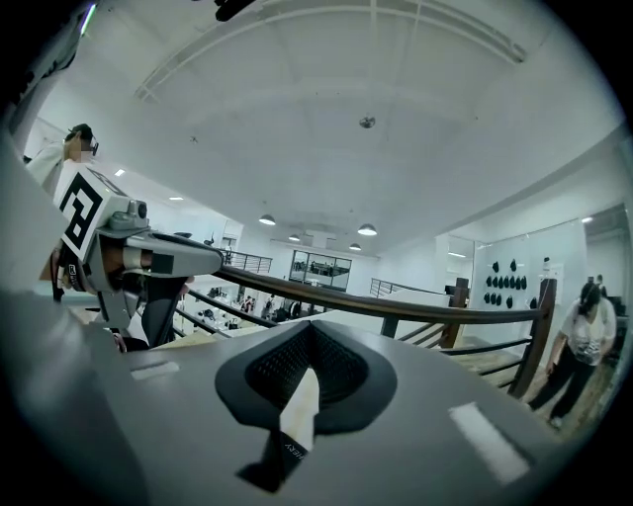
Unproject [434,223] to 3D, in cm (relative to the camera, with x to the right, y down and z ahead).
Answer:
(231.6, -46.9, 241.6)

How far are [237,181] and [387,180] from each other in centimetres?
409.4

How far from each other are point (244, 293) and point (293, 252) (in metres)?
2.85

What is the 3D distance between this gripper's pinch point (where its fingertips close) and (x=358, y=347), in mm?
47

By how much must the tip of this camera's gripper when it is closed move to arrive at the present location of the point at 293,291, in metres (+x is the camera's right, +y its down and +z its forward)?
(-0.090, 0.142, 0.554)

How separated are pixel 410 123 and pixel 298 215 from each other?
4.49 m

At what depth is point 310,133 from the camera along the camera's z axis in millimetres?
2396

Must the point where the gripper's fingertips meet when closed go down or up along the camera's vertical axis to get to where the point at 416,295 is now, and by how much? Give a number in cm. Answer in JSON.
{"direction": "down", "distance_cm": 60.3}

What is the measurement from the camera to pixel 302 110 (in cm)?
194.9

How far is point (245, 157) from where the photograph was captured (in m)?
3.09

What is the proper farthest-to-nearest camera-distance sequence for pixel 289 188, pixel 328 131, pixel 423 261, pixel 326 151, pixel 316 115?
1. pixel 289 188
2. pixel 423 261
3. pixel 326 151
4. pixel 328 131
5. pixel 316 115

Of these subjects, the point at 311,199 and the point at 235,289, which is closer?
the point at 311,199

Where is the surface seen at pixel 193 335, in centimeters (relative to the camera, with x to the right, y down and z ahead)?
(-44.7, 32.3, 41.4)

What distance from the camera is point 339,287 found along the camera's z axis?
6257 mm

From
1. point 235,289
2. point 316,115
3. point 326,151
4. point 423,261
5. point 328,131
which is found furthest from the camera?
point 235,289

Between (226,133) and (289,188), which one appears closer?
(226,133)

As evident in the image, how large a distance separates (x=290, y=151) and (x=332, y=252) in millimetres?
4479

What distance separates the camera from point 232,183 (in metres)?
4.04

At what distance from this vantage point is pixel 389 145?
2270mm

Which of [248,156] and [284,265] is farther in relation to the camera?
[284,265]

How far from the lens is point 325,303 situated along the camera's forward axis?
2.082 feet

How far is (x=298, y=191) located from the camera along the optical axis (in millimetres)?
4168

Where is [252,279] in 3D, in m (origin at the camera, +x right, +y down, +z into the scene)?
(-0.307, 0.154, 0.702)

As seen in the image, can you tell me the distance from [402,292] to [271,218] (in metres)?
3.83

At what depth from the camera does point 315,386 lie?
371 mm

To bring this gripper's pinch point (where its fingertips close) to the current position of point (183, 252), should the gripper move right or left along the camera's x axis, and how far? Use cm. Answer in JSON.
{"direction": "left", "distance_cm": 11.8}

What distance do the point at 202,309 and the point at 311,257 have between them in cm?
454.8
